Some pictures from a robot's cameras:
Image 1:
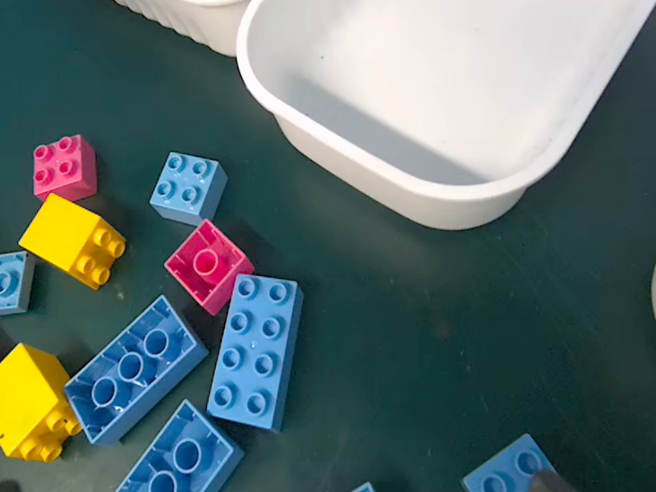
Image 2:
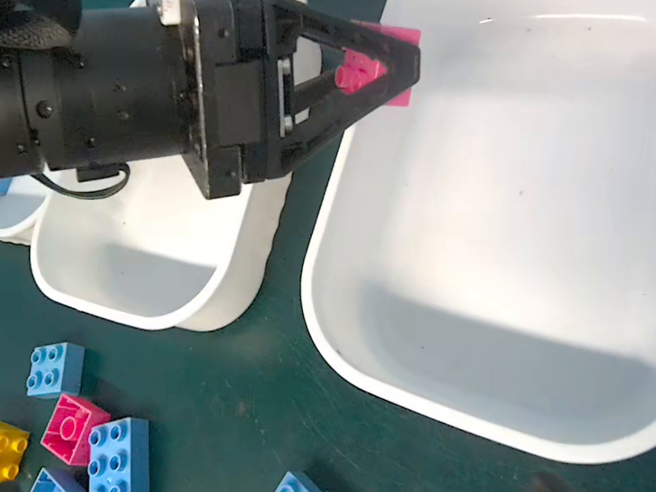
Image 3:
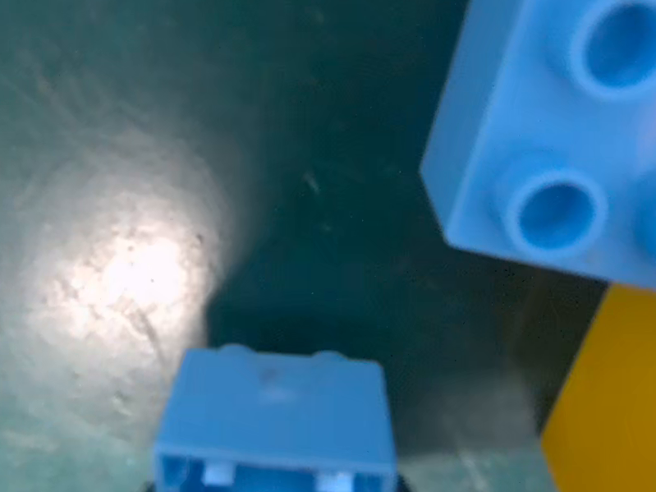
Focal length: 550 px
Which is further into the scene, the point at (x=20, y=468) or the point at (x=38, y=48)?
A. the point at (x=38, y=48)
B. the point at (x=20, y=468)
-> B
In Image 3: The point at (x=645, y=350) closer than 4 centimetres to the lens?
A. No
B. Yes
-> A
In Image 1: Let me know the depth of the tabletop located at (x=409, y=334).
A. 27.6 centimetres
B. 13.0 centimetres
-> A
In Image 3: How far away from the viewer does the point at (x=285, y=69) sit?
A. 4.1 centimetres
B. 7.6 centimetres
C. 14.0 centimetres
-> B
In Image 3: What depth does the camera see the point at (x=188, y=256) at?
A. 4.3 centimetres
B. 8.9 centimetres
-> B
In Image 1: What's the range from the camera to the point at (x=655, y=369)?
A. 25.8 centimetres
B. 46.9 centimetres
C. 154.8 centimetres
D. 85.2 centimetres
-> A
